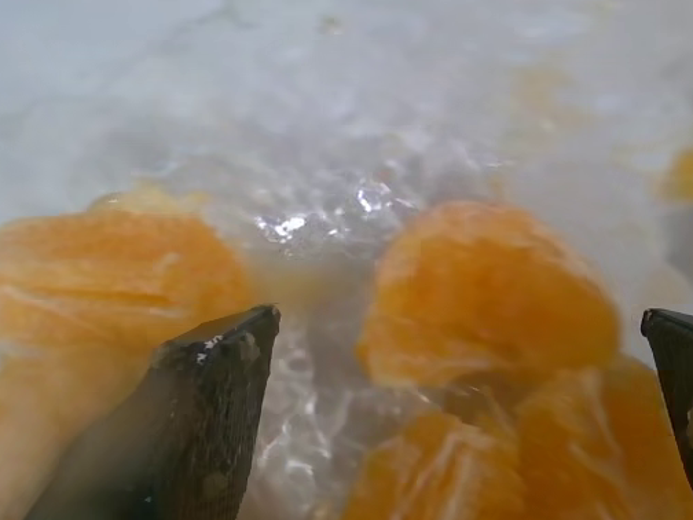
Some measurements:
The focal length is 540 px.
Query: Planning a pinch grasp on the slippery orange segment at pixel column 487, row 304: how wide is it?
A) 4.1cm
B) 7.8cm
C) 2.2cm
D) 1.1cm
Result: A
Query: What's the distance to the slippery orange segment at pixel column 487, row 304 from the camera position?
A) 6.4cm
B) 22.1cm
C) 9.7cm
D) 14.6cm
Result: C
